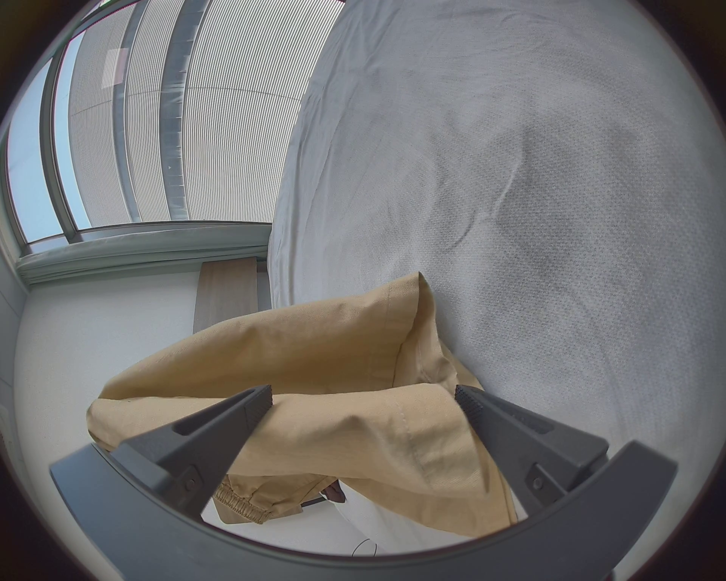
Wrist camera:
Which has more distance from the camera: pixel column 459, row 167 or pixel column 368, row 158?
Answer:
pixel column 368, row 158
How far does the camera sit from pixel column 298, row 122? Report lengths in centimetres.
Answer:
59.0 cm
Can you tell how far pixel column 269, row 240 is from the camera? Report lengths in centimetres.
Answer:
119.8 cm
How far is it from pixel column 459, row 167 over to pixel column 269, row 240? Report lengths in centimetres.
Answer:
130.7 cm
